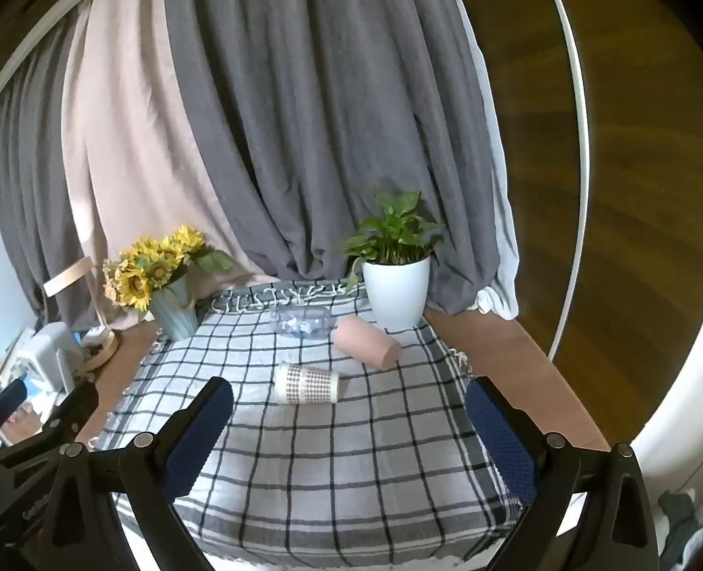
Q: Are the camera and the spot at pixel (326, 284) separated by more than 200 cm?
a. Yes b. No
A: b
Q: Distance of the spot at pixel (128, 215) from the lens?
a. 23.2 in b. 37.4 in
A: a
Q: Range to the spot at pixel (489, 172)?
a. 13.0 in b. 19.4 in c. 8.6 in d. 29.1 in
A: b
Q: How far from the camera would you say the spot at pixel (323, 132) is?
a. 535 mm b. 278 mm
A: a
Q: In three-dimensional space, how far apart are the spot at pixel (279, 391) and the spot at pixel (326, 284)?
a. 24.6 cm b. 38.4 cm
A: b
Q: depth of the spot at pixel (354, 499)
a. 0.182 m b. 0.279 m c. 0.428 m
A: b
